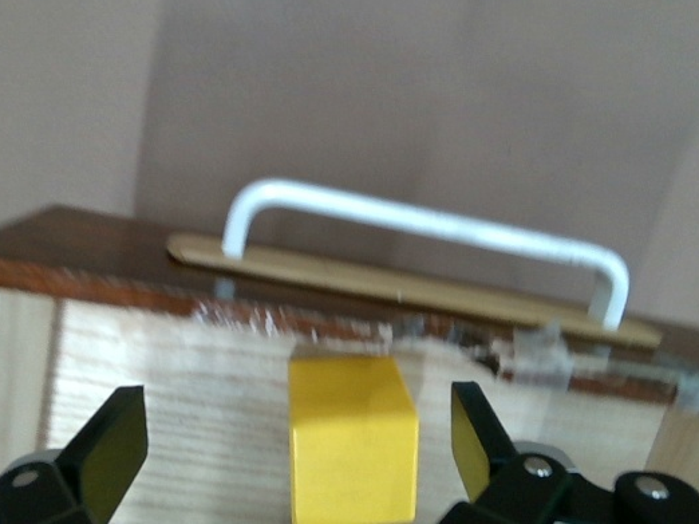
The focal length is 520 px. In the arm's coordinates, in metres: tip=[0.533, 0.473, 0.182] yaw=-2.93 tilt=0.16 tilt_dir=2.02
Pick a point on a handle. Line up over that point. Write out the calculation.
Handle: pixel (426, 224)
Going straight down, the gripper lands at: (301, 218)
Offset right in the picture ≈ 0.050 m
Offset up in the picture ≈ 0.039 m
Picture right, in the arm's axes = (cos(yaw), sin(yaw)) = (cos(-2.93), sin(-2.93)) = (-0.978, -0.210)
Picture up, in the arm's axes = (-sin(yaw), cos(yaw)) = (0.210, -0.978)
Move = offset right × picture right + offset up × picture up = 0.050 × (-0.978, -0.210) + 0.039 × (0.210, -0.978) = (-0.041, -0.049) m
Target = tip + move = (0.533, 0.473) + (-0.041, -0.049) = (0.492, 0.424) m
Length of the move = √((-0.041)² + (-0.049)²) = 0.064 m
Lined up before the move (within 0.02 m)? 0.064 ≥ 0.02, so no
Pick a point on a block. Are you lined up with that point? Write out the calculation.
Block: pixel (352, 438)
Going straight down, the gripper lands at: (301, 218)
Offset right in the picture ≈ 0.020 m
Offset up in the picture ≈ -0.037 m
Picture right, in the arm's axes = (cos(yaw), sin(yaw)) = (cos(-2.93), sin(-2.93)) = (-0.978, -0.210)
Picture up, in the arm's axes = (-sin(yaw), cos(yaw)) = (0.210, -0.978)
Move = offset right × picture right + offset up × picture up = 0.020 × (-0.978, -0.210) + (-0.037) × (0.210, -0.978) = (-0.027, 0.032) m
Target = tip + move = (0.533, 0.473) + (-0.027, 0.032) = (0.506, 0.505) m
Length of the move = √((-0.027)² + 0.032²) = 0.042 m
Lined up (within 0.02 m)? 0.042 ≥ 0.02, so no
